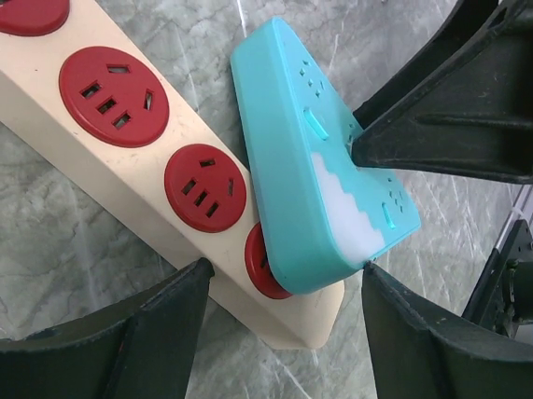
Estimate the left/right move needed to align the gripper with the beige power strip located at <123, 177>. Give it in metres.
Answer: 0.054 metres to the left or so.
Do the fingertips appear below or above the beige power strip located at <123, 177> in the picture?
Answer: In the picture, the fingertips are below the beige power strip located at <123, 177>.
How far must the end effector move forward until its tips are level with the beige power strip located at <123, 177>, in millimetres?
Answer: I'd say 11 millimetres.
